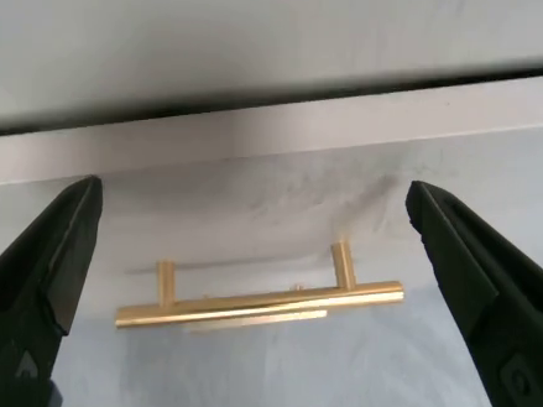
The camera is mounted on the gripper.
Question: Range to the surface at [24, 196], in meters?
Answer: Its depth is about 0.124m.

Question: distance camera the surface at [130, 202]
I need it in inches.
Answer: It's 5.5in away.

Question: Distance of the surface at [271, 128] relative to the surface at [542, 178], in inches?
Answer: Straight line: 4.3in.

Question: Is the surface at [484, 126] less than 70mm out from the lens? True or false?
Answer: false

